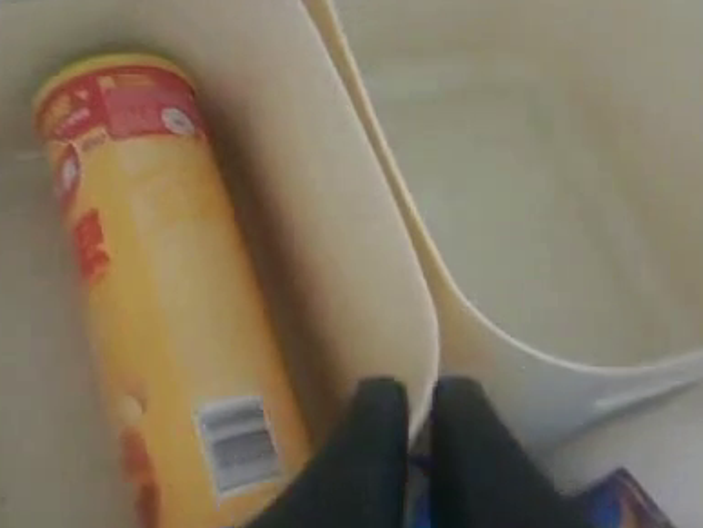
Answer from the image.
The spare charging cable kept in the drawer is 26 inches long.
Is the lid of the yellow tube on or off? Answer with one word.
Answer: On
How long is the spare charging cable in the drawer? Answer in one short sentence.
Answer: The spare charging cable is 26 inches long.
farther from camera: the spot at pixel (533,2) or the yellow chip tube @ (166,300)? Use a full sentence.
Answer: Checking the spot at pixel (533,2) against the yellow chip tube @ (166,300), the farther from the camera turns out to be the spot at pixel (533,2).
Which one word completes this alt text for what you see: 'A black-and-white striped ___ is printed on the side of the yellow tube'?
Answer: barcode
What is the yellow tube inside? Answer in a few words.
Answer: a cream-coloured bin
